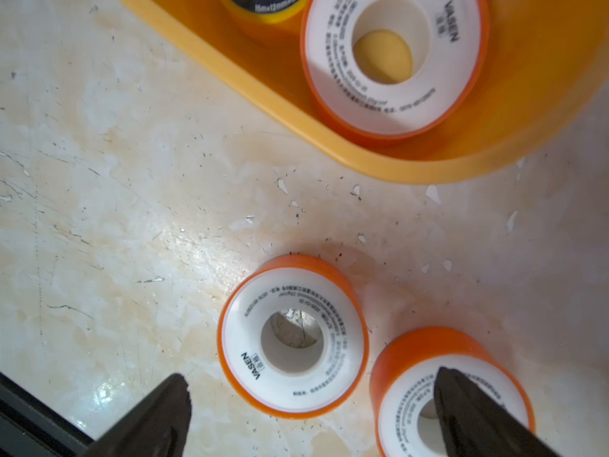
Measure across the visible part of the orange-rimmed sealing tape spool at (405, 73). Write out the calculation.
Real size ≈ 7.0 cm
Opposite edges: (305, 73), (479, 73)
Size in pixels = 479 - 305 = 174 px
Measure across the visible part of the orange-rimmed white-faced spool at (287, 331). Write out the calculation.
Real size ≈ 7.2 cm
Opposite edges: (240, 284), (350, 393)
Size in pixels = √((350 - 240)² + (393 - 284)²) = 155 px
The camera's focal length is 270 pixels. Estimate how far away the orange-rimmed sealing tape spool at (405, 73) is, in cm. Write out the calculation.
Depth = focal length × real size / size in pixels = 270 × 7.0 / 174 = 10.9 cm
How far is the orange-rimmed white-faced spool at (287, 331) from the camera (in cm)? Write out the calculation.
Depth = focal length × real size / size in pixels = 270 × 7.2 / 155 = 12.5 cm
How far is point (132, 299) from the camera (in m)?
0.160
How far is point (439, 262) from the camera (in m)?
0.143
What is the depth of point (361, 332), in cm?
12.6
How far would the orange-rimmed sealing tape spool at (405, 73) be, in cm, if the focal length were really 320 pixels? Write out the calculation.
Depth = focal length × real size / size in pixels = 320 × 7.0 / 174 = 12.9 cm
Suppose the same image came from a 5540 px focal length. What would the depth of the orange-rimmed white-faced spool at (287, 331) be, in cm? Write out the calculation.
Depth = focal length × real size / size in pixels = 5540 × 7.2 / 155 = 257.3 cm
